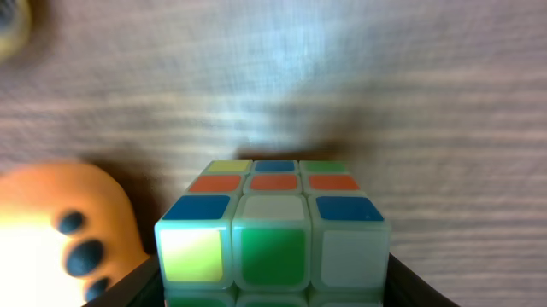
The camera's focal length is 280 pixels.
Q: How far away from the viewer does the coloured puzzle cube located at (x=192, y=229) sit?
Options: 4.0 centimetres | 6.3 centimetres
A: 6.3 centimetres
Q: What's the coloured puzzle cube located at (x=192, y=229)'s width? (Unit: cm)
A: 1.7 centimetres.
